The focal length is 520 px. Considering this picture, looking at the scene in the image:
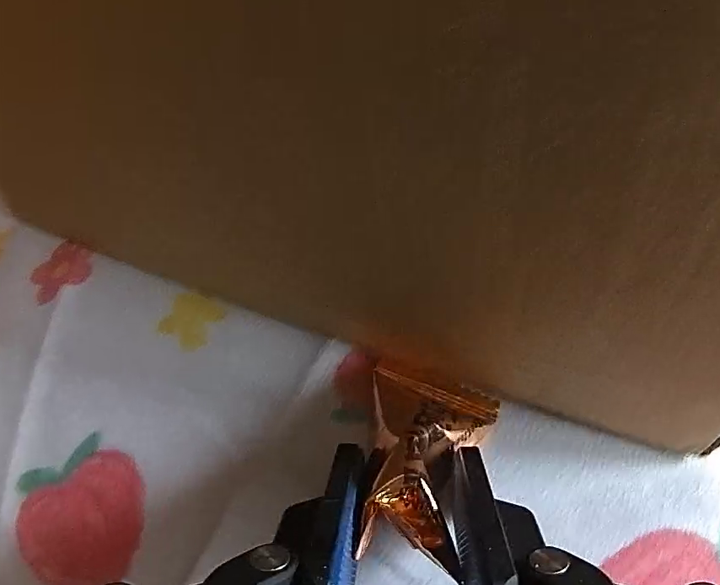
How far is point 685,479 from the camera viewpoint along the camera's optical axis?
0.366 ft

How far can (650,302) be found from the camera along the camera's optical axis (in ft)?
0.28

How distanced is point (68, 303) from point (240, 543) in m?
0.12

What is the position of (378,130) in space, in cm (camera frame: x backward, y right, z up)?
(-8.4, 0.3, 2.7)

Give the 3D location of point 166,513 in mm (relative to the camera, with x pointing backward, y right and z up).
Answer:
(-124, -53, -58)

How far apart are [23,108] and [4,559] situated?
0.14 meters

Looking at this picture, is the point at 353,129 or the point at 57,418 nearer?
the point at 353,129

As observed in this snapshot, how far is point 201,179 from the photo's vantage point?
0.386 feet

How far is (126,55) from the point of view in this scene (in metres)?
0.09

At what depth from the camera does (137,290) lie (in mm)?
177

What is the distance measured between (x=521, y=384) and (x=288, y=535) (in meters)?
0.07

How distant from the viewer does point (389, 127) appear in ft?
0.27

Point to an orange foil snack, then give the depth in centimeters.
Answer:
(420,468), 10.8 centimeters

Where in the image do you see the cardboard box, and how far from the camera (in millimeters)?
(454, 122), 76 millimeters

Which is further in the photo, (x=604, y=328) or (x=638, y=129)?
(x=604, y=328)

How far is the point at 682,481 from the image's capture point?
0.364 ft

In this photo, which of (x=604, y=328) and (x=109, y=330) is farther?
(x=109, y=330)

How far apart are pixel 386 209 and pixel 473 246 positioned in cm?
1.8

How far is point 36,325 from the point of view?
0.570 ft
